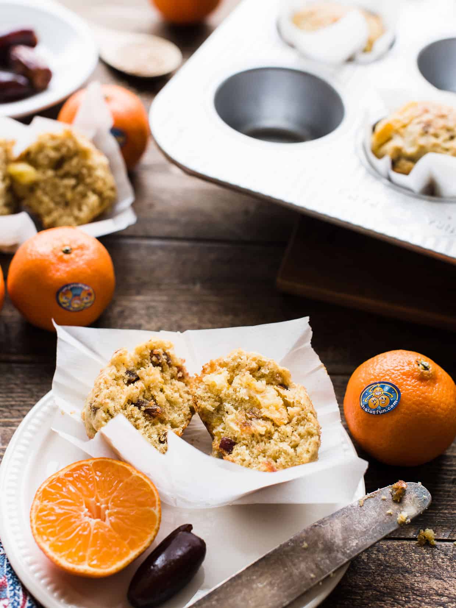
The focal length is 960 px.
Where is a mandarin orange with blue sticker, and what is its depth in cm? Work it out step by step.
Position in the image: (61, 278)
Edges: (7, 286), (113, 270)
Apparent size = sqrt((113 - 7)**2 + (286 - 270)**2) = 107 px
Actual size ~ 5.1 cm
Distance from the camera = focal length * actual size / apparent size = 960 * 5.1 / 107 = 45.8 cm
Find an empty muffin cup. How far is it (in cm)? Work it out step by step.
Position in the image: (280, 105)
Edges: (215, 98), (343, 111)
Apparent size = sqrt((343 - 215)**2 + (111 - 98)**2) = 129 px
Actual size ~ 7.5 cm
Distance from the camera = focal length * actual size / apparent size = 960 * 7.5 / 129 = 55.8 cm
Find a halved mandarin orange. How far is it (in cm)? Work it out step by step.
Position in the image: (95, 516)
Edges: (33, 533), (159, 499)
Apparent size = sqrt((159 - 33)**2 + (533 - 499)**2) = 131 px
Actual size ~ 5.2 cm
Distance from the camera = focal length * actual size / apparent size = 960 * 5.2 / 131 = 38.1 cm
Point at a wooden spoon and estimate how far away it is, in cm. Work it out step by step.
Position in the image: (138, 53)
Edges: (98, 42), (180, 63)
Apparent size = sqrt((180 - 98)**2 + (63 - 42)**2) = 85 px
Actual size ~ 5.6 cm
Distance from the camera = focal length * actual size / apparent size = 960 * 5.6 / 85 = 63.2 cm
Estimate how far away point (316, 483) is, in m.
0.397
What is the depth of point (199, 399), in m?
0.417
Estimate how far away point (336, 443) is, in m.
0.419
